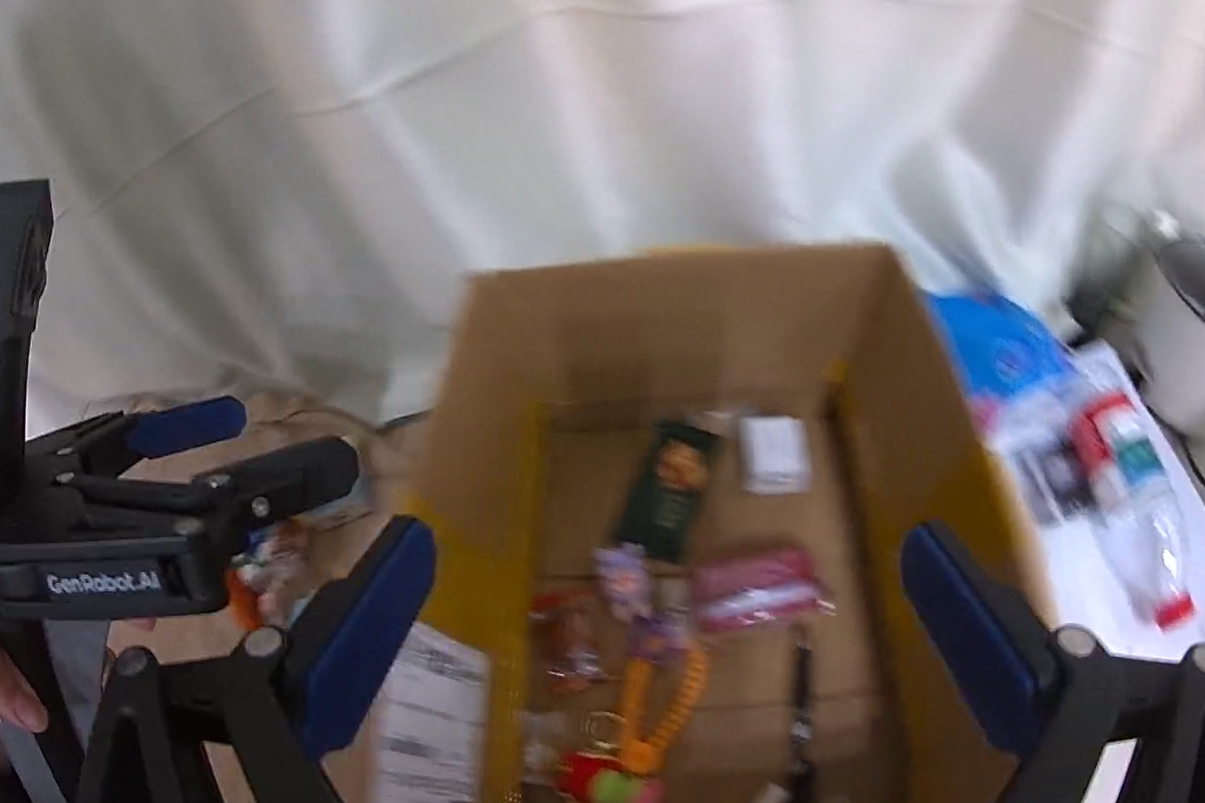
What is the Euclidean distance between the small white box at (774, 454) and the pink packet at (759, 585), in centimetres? 9.0 centimetres
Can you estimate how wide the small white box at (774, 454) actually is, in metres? 0.046 metres
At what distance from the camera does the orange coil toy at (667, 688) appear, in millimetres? 289 millimetres
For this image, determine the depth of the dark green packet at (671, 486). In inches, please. 14.5 inches
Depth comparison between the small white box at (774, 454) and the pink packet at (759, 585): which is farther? the small white box
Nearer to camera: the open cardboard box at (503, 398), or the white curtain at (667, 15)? the white curtain
